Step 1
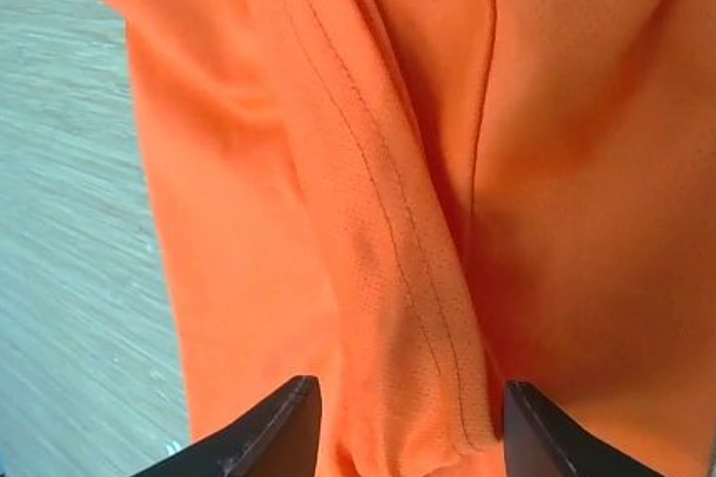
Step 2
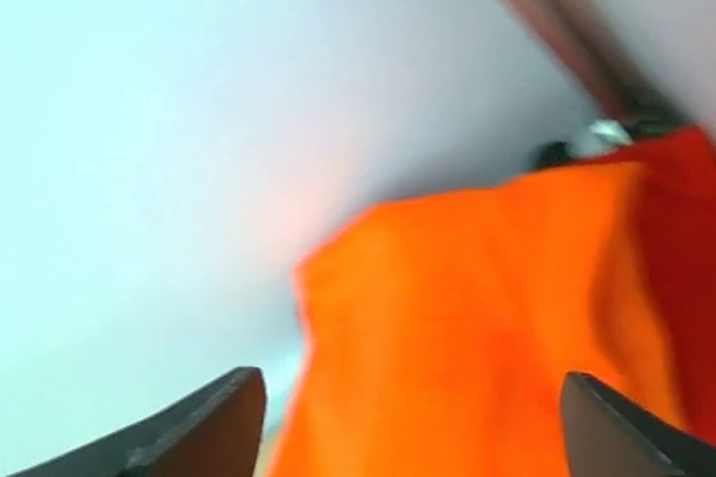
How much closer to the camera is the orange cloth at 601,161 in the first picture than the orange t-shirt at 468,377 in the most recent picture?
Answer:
173mm
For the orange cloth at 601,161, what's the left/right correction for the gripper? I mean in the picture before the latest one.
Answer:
40mm right
